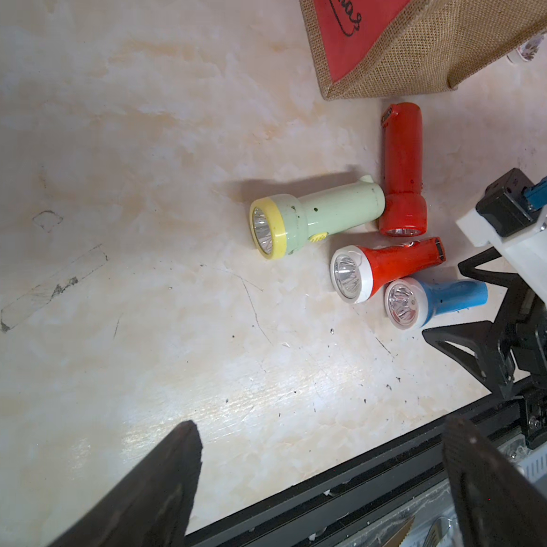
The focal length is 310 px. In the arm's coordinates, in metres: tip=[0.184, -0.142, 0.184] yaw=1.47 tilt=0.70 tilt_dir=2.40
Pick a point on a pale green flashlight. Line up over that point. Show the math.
Pale green flashlight: pixel (322, 216)
Going straight down, the gripper lands at: (221, 347)
Error right in the image: about 0.069 m
Error up in the image: about 0.097 m
Image right, in the arm's axes = (cos(yaw), sin(yaw)) = (cos(1.47), sin(1.47)) = (0.101, 0.995)
Image up, in the arm's axes = (-sin(yaw), cos(yaw)) = (-0.995, 0.101)
Move = error right * image right + error up * image up = 0.069 * (0.101, 0.995) + 0.097 * (-0.995, 0.101) = (-0.090, 0.078) m
New position = tip + move = (0.184, -0.142) + (-0.090, 0.078) = (0.094, -0.064) m
Distance to move = sqrt((-0.090)^2 + 0.078^2) = 0.119 m
Lined up before the move (within 0.02 m)? 0.119 >= 0.02, so no
